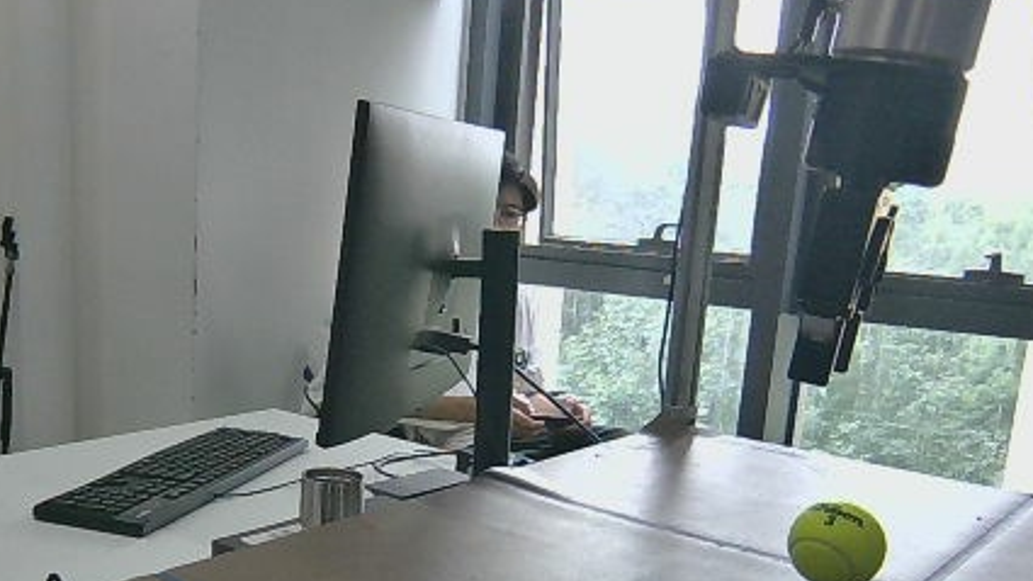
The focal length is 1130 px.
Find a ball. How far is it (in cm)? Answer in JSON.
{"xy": [832, 538], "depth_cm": 81.4}
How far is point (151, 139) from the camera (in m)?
2.450
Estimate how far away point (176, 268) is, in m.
2.471
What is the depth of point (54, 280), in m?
2.667
